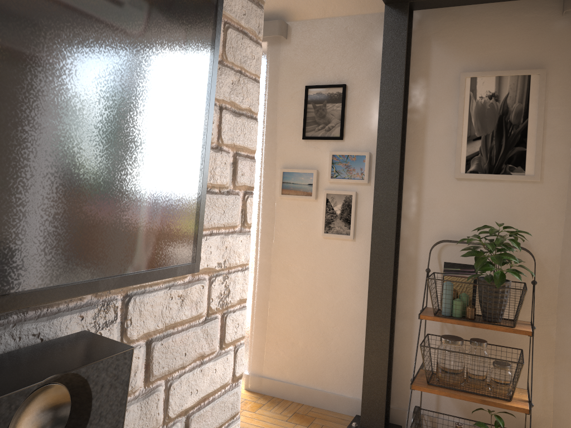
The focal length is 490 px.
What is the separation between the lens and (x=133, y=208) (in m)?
0.55

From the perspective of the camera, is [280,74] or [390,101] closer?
[390,101]

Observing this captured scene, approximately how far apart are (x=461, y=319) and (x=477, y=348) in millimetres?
146

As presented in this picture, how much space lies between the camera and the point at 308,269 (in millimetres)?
3044

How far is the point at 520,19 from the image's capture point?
102 inches

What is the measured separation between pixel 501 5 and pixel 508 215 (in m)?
1.12

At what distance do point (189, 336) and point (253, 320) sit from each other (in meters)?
2.40

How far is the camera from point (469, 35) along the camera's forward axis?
8.84 feet

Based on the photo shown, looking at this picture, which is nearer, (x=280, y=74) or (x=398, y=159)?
(x=398, y=159)

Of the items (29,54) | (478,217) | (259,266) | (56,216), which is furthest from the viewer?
(259,266)

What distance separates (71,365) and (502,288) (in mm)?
2215

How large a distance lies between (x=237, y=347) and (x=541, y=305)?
7.01 feet

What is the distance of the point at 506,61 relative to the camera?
2.61 metres

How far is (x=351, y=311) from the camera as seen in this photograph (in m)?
2.92

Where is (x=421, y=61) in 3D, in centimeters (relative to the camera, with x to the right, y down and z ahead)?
(77, -74, 280)

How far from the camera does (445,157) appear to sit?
2729mm

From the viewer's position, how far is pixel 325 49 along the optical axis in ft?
9.97

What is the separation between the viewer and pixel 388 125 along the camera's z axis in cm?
269

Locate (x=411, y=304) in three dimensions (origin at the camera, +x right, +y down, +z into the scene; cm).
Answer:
(71, 63, 278)

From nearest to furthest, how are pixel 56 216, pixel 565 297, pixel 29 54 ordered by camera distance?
pixel 29 54 → pixel 56 216 → pixel 565 297

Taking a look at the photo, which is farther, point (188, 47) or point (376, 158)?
point (376, 158)

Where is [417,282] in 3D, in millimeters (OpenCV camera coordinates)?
(740, 504, 2771)

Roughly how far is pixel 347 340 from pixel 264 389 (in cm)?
66
